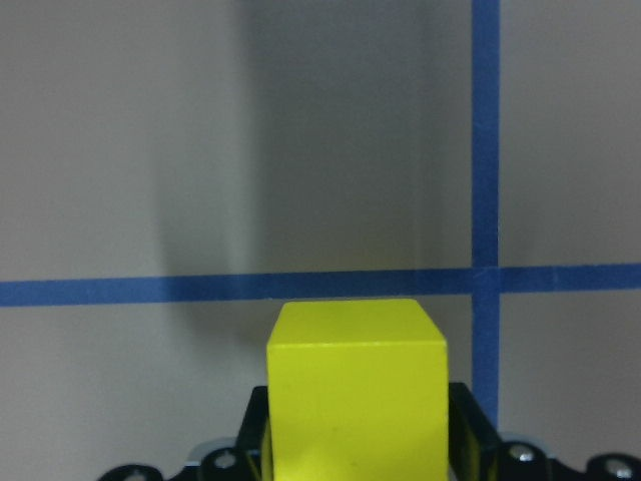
[request] What distance is pixel (525, 413) from the camera at (centimetres)? Digits only.
[reply] 17.9
[request] depth of pixel (57, 67)
(in centimetres) Digits only.
[reply] 16.8
[request] i need the depth for pixel (394, 76)
(in centimetres) Digits only.
[reply] 16.7
